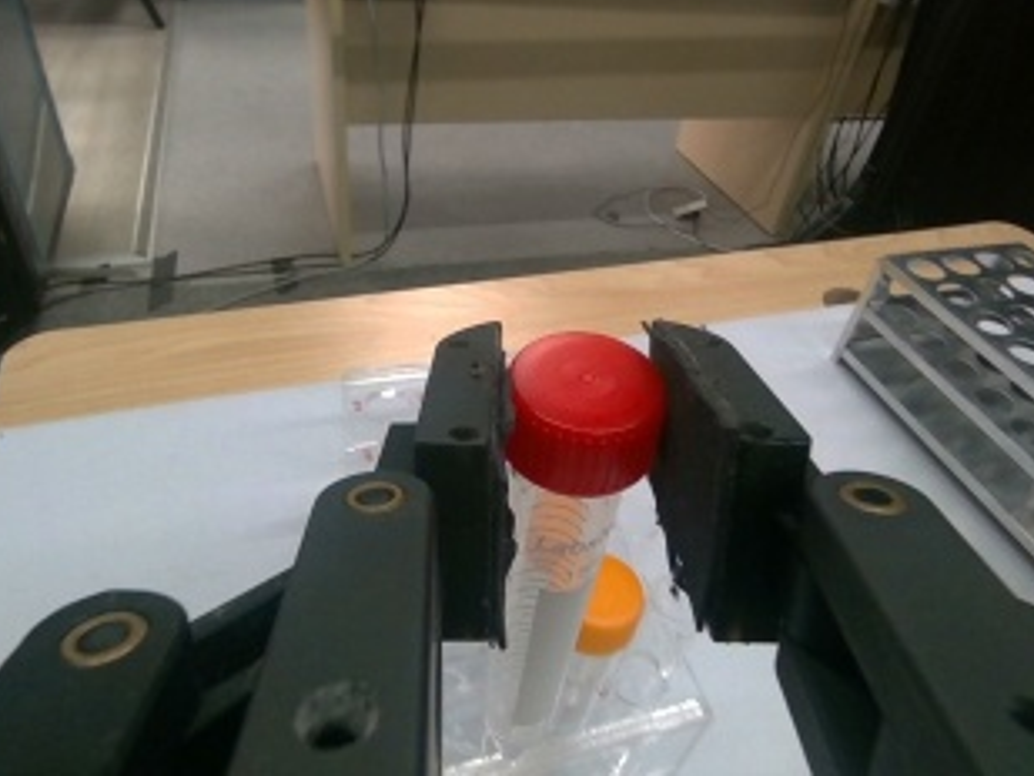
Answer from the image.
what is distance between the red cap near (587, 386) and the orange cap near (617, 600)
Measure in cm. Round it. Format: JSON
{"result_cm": 8}
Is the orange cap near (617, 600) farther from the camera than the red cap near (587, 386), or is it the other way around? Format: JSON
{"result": "orange cap"}
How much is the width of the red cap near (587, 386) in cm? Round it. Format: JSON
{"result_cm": 2}
